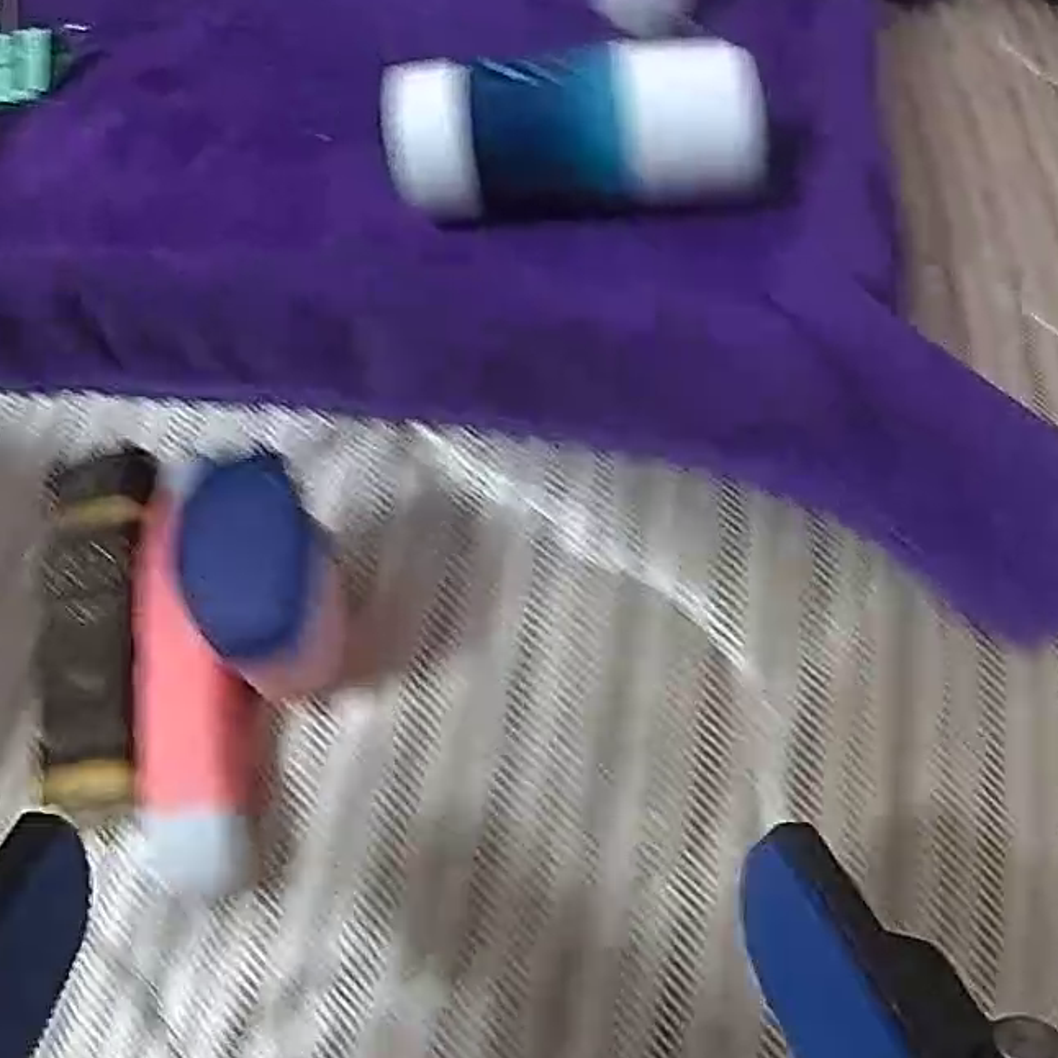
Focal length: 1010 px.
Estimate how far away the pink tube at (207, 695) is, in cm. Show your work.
Physical size ≈ 2.0 cm
Opposite edges: (136, 696), (252, 695)
Size in pixels = √((252 - 136)² + (696 - 695)²) = 116 px
Distance from the camera = focal length · physical size / size in pixels = 1010 · 2.0 / 116 = 17.4 cm
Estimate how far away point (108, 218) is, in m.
0.25
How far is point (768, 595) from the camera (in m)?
0.16
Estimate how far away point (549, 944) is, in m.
0.14
